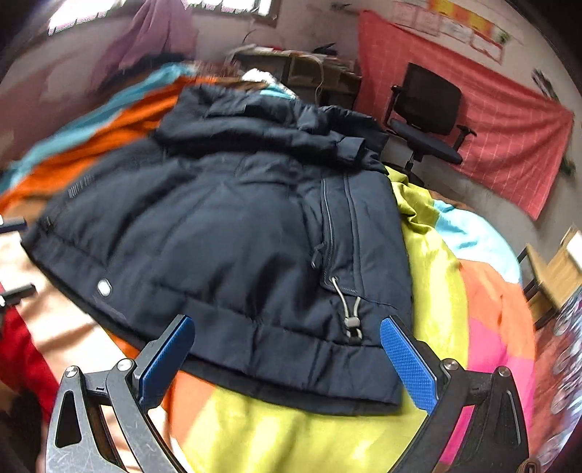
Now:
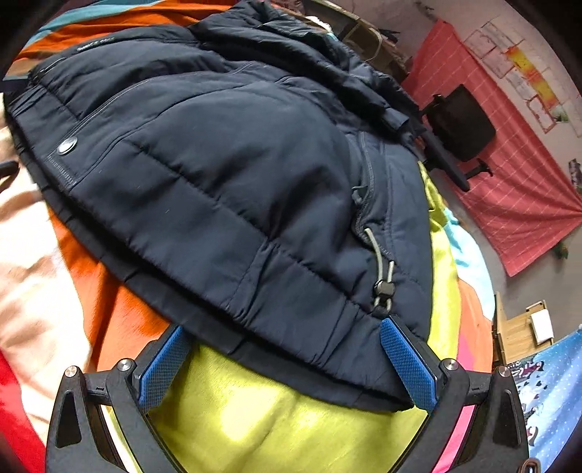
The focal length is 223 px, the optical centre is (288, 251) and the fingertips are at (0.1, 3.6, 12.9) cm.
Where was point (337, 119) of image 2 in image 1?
[297, 181]
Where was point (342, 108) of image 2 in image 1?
[299, 167]
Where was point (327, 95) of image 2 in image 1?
[281, 163]
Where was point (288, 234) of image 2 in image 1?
[266, 311]
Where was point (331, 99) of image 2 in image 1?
[286, 165]
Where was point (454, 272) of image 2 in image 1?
[452, 264]
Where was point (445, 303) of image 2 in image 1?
[445, 300]
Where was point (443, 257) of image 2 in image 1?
[437, 255]
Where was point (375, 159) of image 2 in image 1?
[336, 206]
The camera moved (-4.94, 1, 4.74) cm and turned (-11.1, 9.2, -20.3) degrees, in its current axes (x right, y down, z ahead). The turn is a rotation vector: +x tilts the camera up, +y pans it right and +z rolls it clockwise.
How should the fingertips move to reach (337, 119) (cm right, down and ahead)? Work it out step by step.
Match in image 1: (297, 181)
Lens distortion: too large to triangulate
Estimated depth: about 23.2 cm
Right of the camera: about 6.0 cm
Down from the camera: about -16.1 cm
Offset = (right, down, depth) - fingertips = (6.0, -16.1, 23.2) - (0.1, 3.6, 12.9) = (5.9, -19.7, 10.3) cm
Would closing now pinch that exact spot? no
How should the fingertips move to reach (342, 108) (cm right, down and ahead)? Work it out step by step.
Match in image 1: (299, 167)
Lens distortion: too large to triangulate
Estimated depth: about 24.5 cm
Right of the camera: about 7.3 cm
Down from the camera: about -19.0 cm
Offset = (right, down, depth) - fingertips = (7.3, -19.0, 24.5) - (0.1, 3.6, 12.9) = (7.2, -22.6, 11.6) cm
Would closing now pinch that exact spot? no
